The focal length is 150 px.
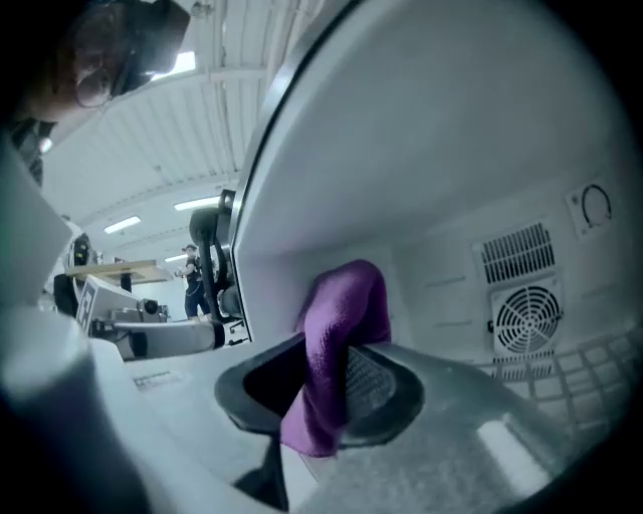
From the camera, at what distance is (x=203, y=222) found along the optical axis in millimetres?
378

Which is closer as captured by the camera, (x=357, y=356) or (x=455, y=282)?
(x=357, y=356)

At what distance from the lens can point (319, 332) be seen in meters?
0.087

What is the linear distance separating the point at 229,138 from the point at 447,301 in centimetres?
330.5

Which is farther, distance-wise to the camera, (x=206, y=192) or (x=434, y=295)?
(x=206, y=192)

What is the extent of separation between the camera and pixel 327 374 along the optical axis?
8.1cm

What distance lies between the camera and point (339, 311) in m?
0.088

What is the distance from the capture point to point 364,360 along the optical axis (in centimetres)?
7.0

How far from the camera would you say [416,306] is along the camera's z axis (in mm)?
205

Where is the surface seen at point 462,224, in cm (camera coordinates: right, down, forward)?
(17.2, -4.3, 14.7)

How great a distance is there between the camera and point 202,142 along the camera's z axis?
1789mm

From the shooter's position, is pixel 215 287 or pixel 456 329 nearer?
pixel 456 329

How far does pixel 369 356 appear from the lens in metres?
0.069

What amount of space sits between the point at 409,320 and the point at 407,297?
0.038 meters

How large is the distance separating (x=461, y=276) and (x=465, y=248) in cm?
3.6

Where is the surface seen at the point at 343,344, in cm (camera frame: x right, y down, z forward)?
(1.2, 5.4, 8.6)

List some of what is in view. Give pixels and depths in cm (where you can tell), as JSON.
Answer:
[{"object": "cloth", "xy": [346, 300], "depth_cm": 9.3}, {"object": "back fan grille", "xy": [527, 317]}, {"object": "wire shelf", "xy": [602, 350]}]

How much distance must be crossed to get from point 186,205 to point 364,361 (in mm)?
4027
